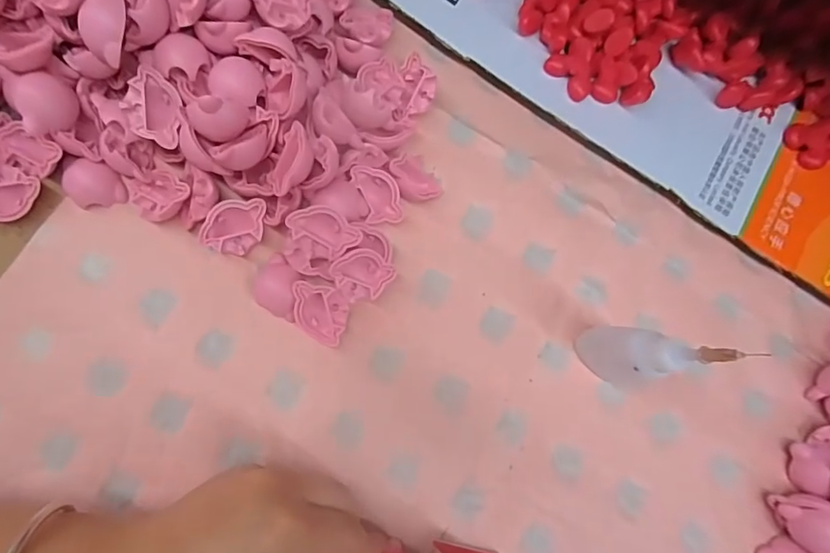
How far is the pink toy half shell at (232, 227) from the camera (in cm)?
26.6
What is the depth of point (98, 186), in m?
0.254
